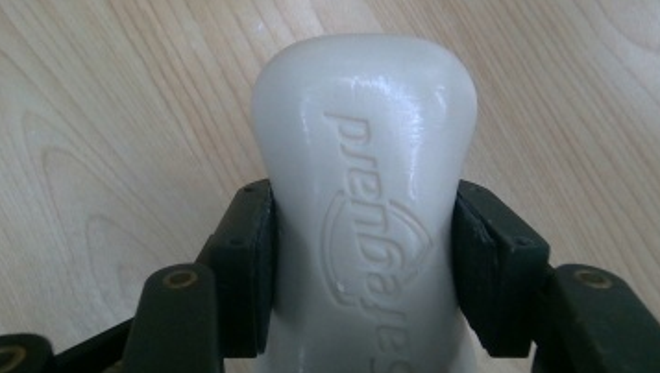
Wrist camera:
Prompt: need distance the soap at (363, 218) to the counter at (76, 80)
[A] 199 millimeters
[B] 133 millimeters
[C] 89 millimeters
Response: B

Prompt: distance from camera to pixel (48, 191)?
[A] 99 millimeters
[B] 215 millimeters
[C] 146 millimeters
Response: C

Prompt: What's the range from the camera to pixel (148, 100)?
[A] 223 millimeters
[B] 99 millimeters
[C] 149 millimeters
[D] 334 millimeters
Response: C

